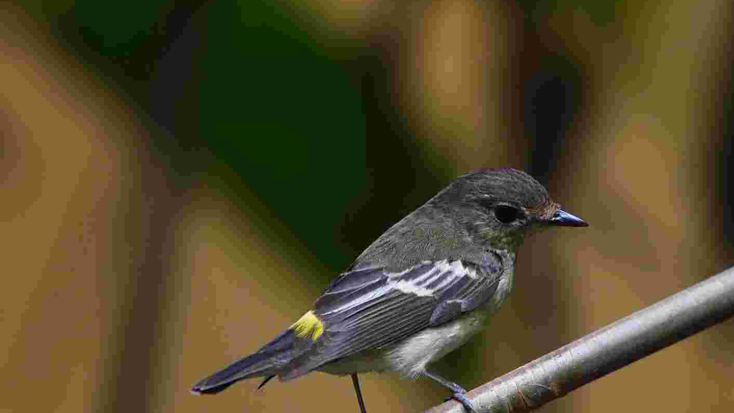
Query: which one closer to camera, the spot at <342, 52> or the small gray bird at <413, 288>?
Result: The small gray bird at <413, 288>
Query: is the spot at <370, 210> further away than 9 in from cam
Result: Yes
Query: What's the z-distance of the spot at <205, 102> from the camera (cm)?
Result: 52.8 cm
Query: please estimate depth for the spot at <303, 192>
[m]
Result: 0.489 m
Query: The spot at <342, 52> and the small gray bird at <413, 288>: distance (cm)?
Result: 10.8 cm
